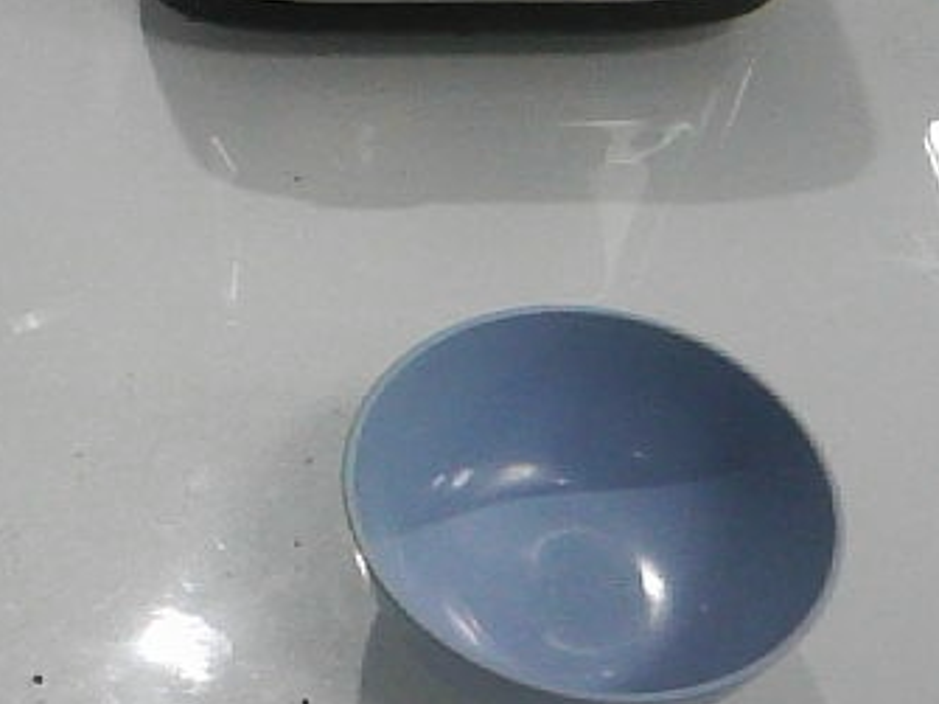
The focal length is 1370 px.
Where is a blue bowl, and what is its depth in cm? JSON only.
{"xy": [584, 500], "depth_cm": 43.3}
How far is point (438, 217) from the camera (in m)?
0.517
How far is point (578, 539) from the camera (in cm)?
42.8
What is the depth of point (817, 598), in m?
0.354
